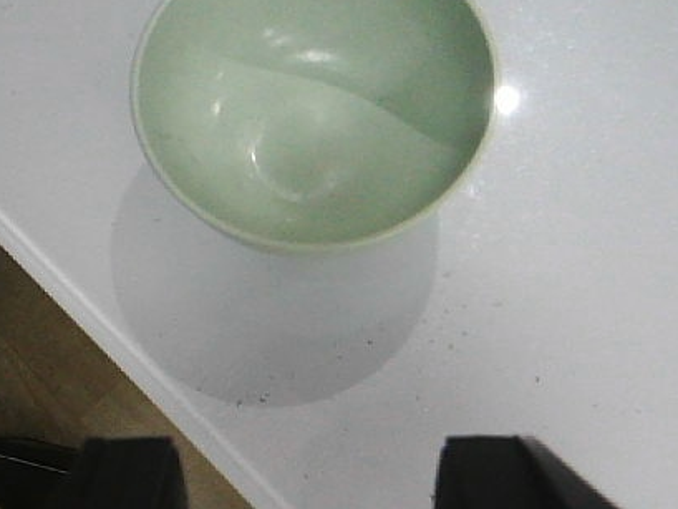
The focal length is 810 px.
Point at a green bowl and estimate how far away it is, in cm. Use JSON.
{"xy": [314, 82], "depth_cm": 35.7}
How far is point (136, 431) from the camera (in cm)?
120.0
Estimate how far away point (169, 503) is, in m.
0.103
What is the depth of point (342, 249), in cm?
28.0
